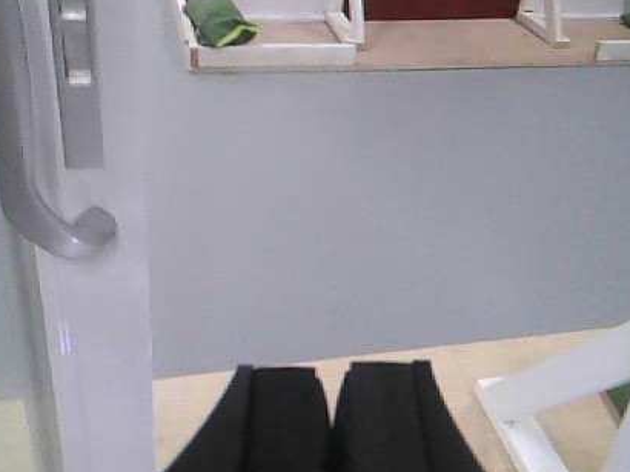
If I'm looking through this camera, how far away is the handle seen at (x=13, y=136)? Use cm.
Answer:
Somewhere near 44.2 centimeters.
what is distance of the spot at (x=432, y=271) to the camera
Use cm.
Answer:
Roughly 181.5 centimeters.
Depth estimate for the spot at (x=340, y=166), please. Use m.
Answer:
About 2.217 meters from the camera.
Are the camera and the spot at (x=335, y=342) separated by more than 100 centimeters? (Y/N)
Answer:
Y
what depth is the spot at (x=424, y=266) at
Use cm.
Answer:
Depth: 183.2 centimeters.
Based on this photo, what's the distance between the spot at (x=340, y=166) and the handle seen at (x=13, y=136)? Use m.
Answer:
About 1.798 meters apart.
